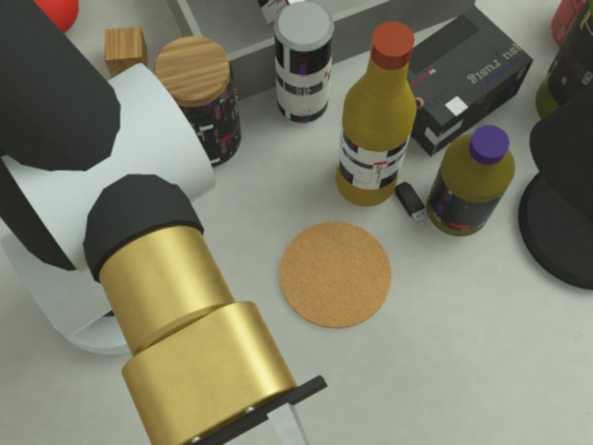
27 cm — is point (362, 156) closer than that to the camera?
No.

Is the separation between the coaster at (335, 274) and the camera under 40 cm?
No.

how far the plug at (410, 201) from the bottle at (471, 181)
Report lengths in cm. Reply in plain English.
The estimated distance from the bottle at (471, 181) to the plug at (410, 201) is 10.3 cm.

Depth reading at the bottle at (471, 181)? Report lengths in cm. Reply in plain English.
The distance between the lens and the bottle at (471, 181) is 64.5 cm.

distance from camera to point (301, 257)? Report lengths in cm. Reply in plain English.
Measured from the camera, point (301, 257) is 72.5 cm away.

